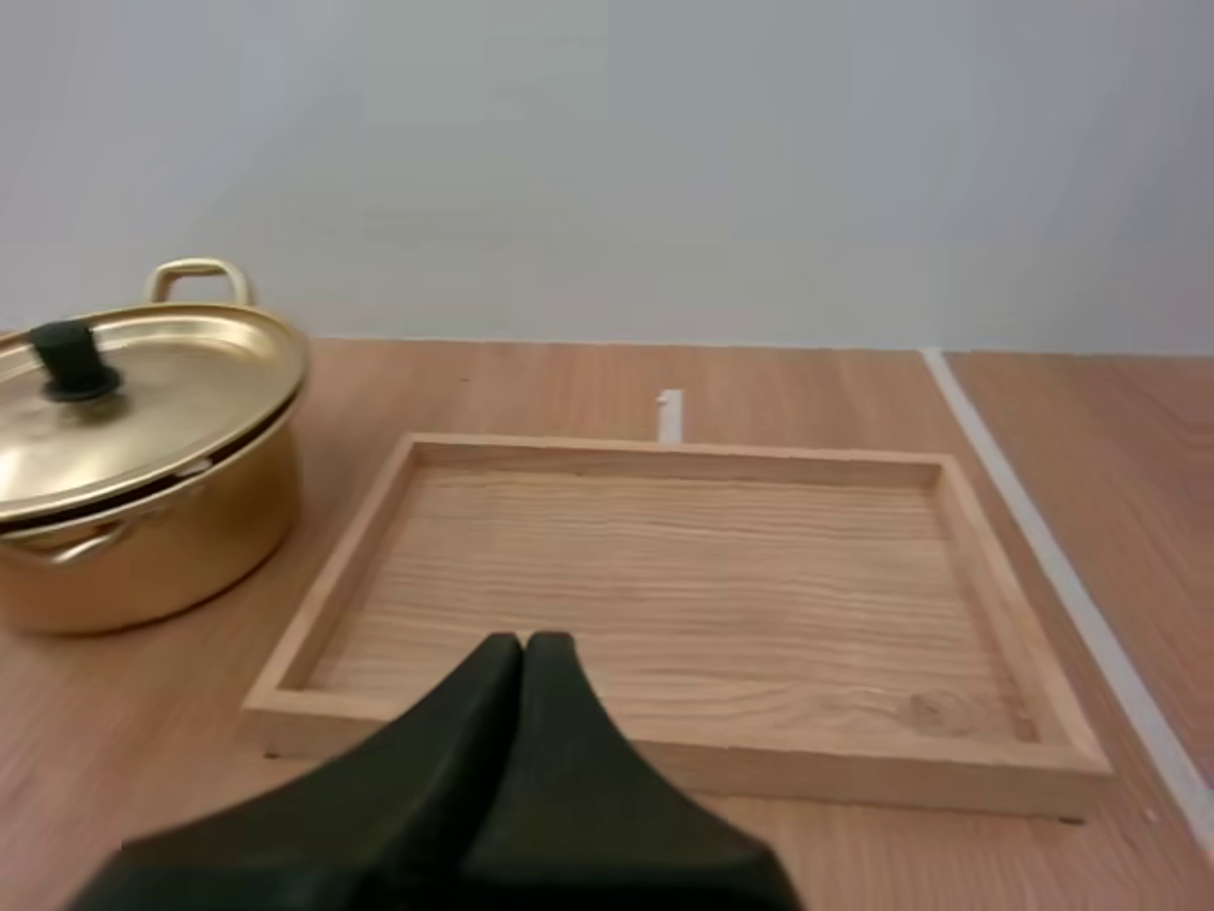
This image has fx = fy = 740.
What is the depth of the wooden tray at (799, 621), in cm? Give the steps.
True span: about 25.9 cm
Opposite edges: (312, 587), (1043, 639)
Span in pixels = sqrt((1043 - 312)^2 + (639 - 587)^2) = 733 px
Distance = focal length * true span / span in pixels = 740 * 25.9 / 733 = 26.1 cm
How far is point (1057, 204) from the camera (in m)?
0.420
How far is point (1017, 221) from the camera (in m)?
0.426
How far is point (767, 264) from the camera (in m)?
0.450
